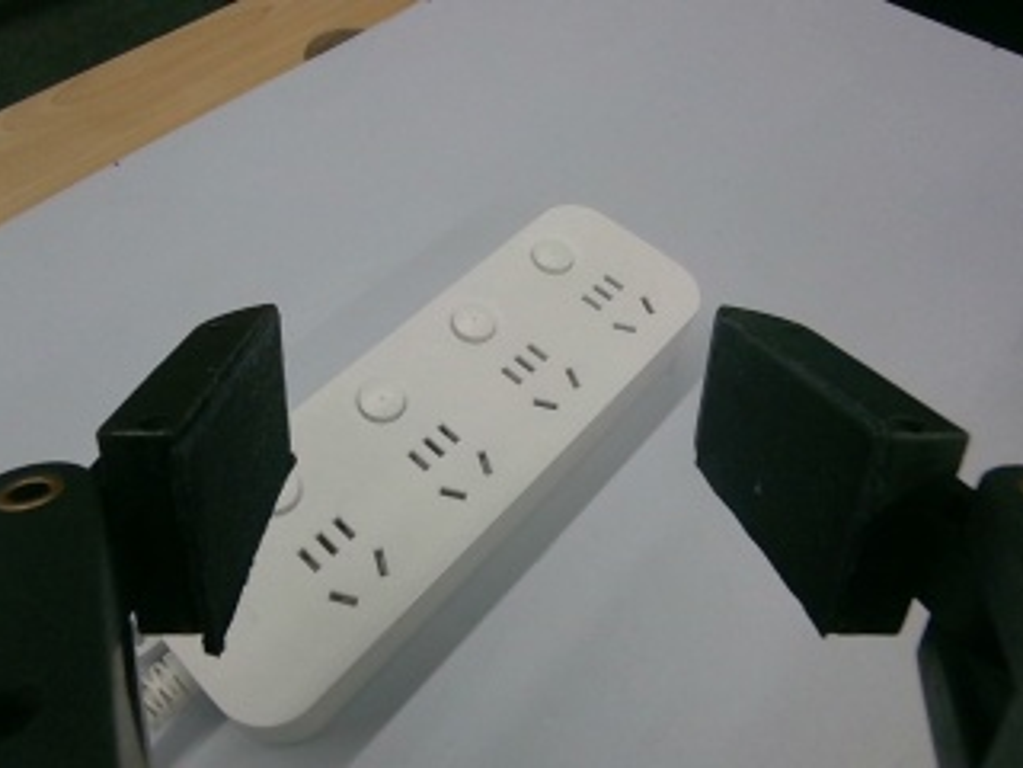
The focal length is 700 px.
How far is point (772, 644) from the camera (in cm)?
21.1
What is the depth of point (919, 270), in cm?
29.7
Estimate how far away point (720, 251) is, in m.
0.299
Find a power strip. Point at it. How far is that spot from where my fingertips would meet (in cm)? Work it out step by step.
Where the fingertips would meet: at (506, 396), depth ~ 11.2 cm
Power strip: at (461, 417), depth ~ 21.5 cm
Ahead = object depth - fingertip depth = 21.5 - 11.2 = 10.3 cm
Right of the fingertips ~ -0.5 cm
Down from the fingertips ~ 0.8 cm
Total distance = sqrt(ahead**2 + right**2 + down**2) = sqrt(10.3**2 + (-0.5)**2 + 0.8**2) = 10.3 cm
